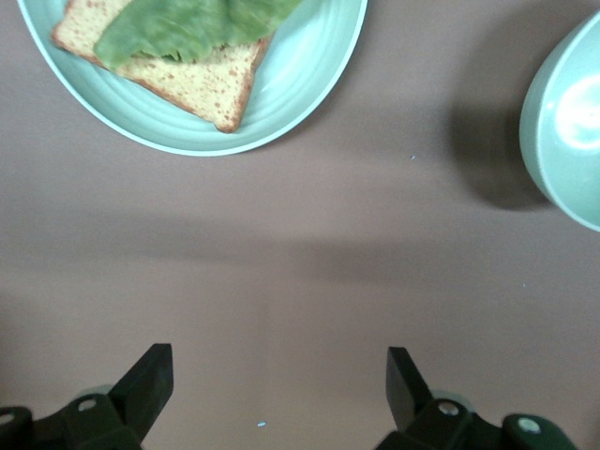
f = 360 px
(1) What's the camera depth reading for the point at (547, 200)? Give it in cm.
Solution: About 25.9 cm
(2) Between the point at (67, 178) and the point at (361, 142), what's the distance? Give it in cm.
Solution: About 21.2 cm
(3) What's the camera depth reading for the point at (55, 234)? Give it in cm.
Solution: About 27.4 cm
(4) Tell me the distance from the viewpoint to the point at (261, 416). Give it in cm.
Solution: About 32.5 cm
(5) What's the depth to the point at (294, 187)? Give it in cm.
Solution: About 25.9 cm
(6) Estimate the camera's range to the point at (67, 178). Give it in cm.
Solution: About 26.0 cm
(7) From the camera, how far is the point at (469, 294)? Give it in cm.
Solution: About 28.4 cm
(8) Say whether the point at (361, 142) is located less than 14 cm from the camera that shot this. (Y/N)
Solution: N
